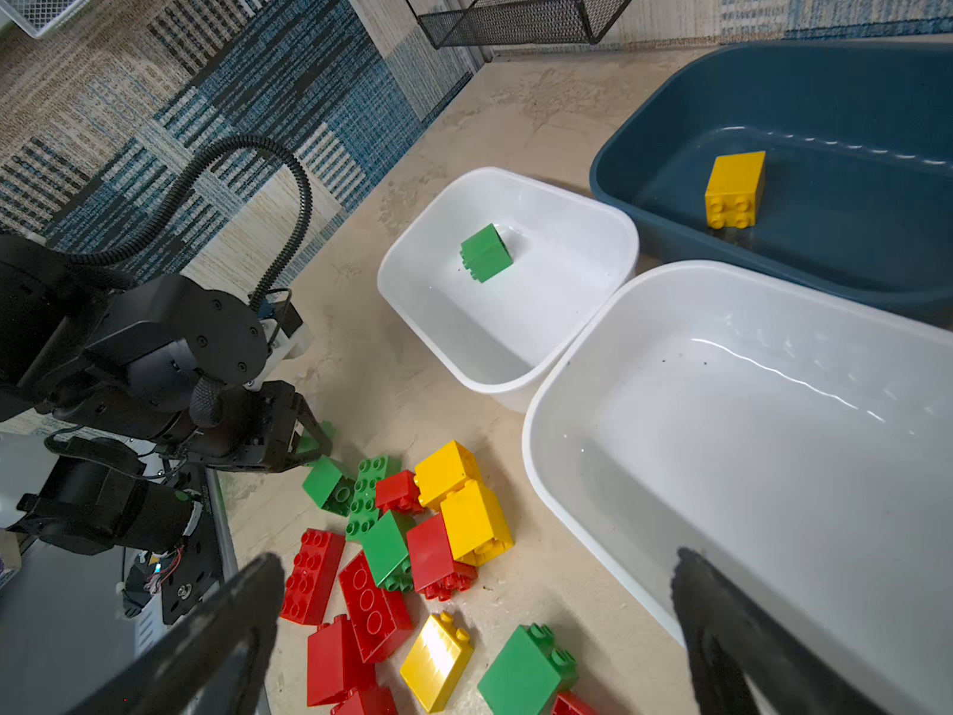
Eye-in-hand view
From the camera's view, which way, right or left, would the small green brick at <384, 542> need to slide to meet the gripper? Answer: right
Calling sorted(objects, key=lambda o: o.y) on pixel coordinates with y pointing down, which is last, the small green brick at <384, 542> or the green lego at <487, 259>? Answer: the small green brick
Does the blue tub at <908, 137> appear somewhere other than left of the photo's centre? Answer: yes
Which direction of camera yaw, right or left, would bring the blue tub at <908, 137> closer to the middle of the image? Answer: right
